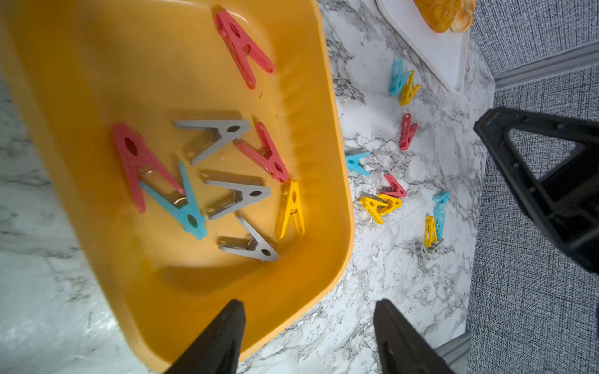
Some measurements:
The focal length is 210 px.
Starting above the teal clothespin seen at (x=188, y=214), does the gripper need to move right in the image to reach the yellow clothespin seen at (x=292, y=201)?
A. yes
B. no
=> A
A list of the two items meant to run from left to right was accidentally written right to left. Which item heads that mistaken list, the teal clothespin seen at (x=188, y=214) or the yellow clothespin seen at (x=292, y=201)?
A. the teal clothespin
B. the yellow clothespin
=> B
In a coordinate system for this image where y increases upward, would the teal clothespin seen at (x=188, y=214) get a lower y value than the red clothespin seen at (x=242, y=47)?
A. no
B. yes
=> B
